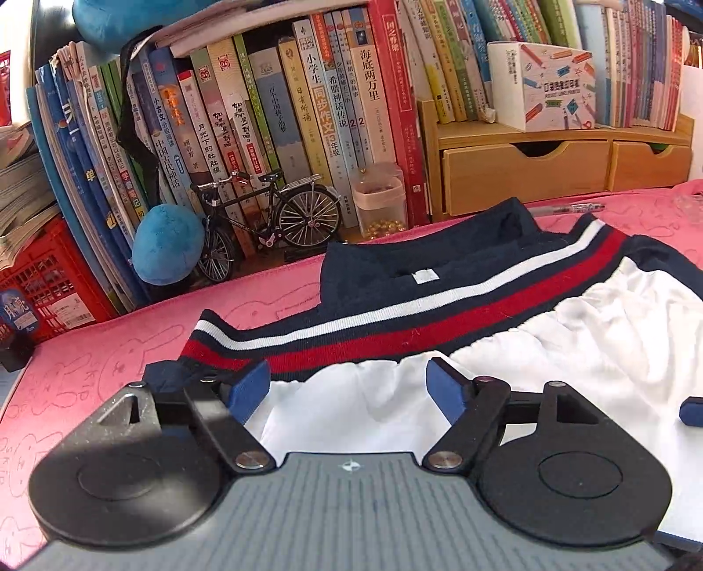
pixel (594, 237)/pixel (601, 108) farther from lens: Pixel (601, 108).
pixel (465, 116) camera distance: 318 mm.
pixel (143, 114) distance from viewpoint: 222 mm.
